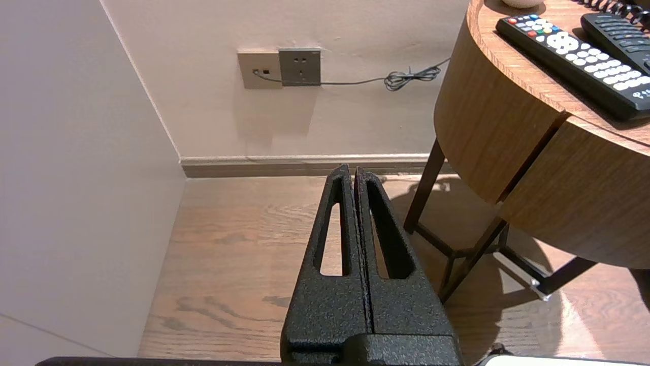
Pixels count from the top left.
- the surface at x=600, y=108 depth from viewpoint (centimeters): 30.0
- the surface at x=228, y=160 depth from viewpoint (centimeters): 104.6
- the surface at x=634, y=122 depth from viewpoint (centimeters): 29.0
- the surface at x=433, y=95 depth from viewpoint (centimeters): 84.9
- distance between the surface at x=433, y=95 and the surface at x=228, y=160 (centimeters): 63.5
